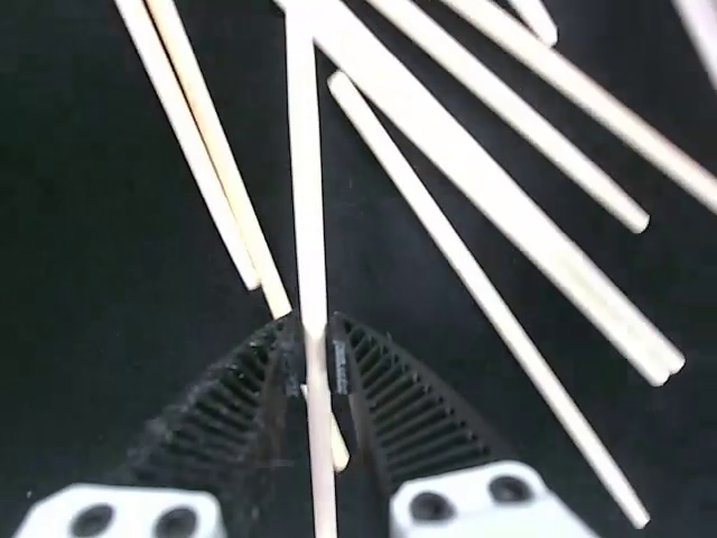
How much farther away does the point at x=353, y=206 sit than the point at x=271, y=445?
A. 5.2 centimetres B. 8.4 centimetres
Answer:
A. 5.2 centimetres
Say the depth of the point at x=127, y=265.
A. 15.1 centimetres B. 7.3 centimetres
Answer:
A. 15.1 centimetres
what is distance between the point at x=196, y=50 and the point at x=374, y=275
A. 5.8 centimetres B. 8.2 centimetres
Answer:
B. 8.2 centimetres
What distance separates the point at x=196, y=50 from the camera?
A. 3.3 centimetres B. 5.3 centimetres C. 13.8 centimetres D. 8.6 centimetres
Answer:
C. 13.8 centimetres
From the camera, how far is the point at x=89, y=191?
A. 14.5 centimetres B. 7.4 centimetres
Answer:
A. 14.5 centimetres
